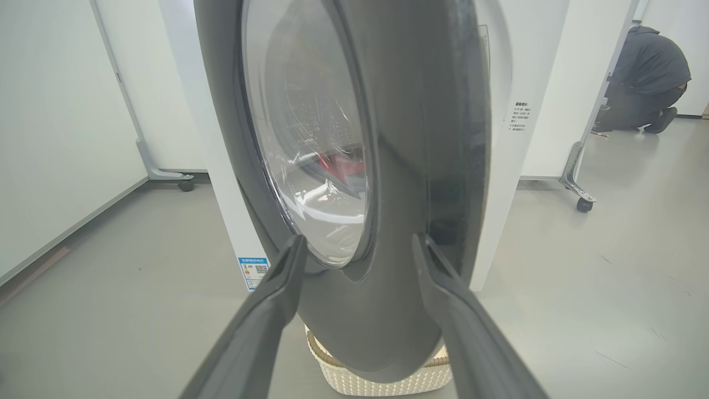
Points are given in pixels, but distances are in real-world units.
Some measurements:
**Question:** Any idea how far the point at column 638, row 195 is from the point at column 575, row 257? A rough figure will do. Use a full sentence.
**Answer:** The vector from the point at column 638, row 195 to the point at column 575, row 257 has a length of 0.74m.

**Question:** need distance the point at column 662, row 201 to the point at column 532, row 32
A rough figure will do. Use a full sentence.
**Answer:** In the real scene, the point at column 662, row 201 and the point at column 532, row 32 are separated by 1.37m, point to point.

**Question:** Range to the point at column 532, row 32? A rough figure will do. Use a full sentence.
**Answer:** From the lens, the point at column 532, row 32 is about 0.38m away.

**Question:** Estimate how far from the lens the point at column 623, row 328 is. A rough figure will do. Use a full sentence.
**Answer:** The camera's distance to the point at column 623, row 328 comes out to 0.61m.

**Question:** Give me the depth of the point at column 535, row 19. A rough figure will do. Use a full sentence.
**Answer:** The z-distance from the camera to the point at column 535, row 19 is 0.37m.

